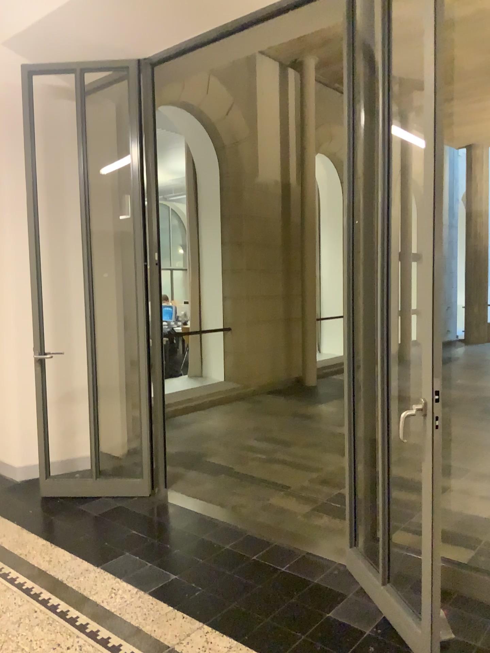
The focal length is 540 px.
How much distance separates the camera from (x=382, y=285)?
2.83 metres

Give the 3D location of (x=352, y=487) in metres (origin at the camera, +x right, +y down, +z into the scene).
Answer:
(0.61, 0.94, 3.04)

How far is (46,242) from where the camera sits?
14.2 ft

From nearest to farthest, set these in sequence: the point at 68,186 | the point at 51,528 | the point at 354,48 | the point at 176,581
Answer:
1. the point at 354,48
2. the point at 176,581
3. the point at 51,528
4. the point at 68,186

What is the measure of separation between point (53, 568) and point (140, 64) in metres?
3.21

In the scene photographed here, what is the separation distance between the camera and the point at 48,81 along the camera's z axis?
432 cm

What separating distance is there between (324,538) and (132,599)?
1157 mm

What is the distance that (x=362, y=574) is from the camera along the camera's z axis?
2709mm

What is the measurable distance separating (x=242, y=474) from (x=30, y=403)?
1.82 m

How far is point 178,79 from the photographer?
13.6 feet

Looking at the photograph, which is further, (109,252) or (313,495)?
(109,252)

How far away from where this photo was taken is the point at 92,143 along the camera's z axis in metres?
4.50

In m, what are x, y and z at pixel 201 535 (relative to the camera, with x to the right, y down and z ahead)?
(-0.25, 1.30, 3.25)

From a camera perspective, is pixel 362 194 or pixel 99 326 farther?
pixel 99 326

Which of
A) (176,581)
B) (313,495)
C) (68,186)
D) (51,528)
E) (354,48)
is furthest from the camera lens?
(68,186)

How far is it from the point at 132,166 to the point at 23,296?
4.68ft

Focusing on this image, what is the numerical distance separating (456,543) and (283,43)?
327cm

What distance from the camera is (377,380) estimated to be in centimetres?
285

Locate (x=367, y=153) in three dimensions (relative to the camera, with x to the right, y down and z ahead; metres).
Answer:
(0.64, -0.86, 2.81)

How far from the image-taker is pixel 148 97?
148 inches

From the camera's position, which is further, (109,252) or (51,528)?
(109,252)

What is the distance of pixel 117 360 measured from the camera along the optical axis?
186 inches

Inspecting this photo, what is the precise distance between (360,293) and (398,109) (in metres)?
0.99
